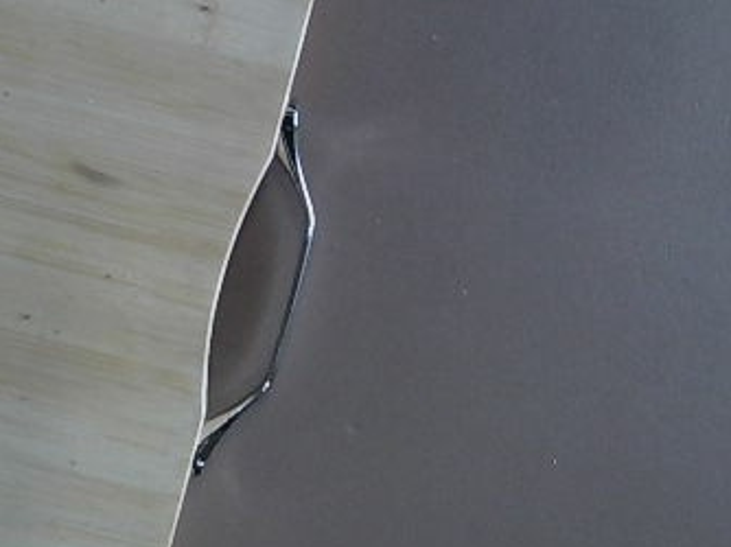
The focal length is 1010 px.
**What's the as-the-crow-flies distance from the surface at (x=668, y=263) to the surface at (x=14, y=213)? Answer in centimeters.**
20.3

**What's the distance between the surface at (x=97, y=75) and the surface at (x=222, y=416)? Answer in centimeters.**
11.3

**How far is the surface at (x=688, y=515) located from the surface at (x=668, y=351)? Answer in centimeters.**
5.5

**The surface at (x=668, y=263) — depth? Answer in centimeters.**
33.1

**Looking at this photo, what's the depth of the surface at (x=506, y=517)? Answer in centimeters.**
33.9

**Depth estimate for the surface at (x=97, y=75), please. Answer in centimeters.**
28.7

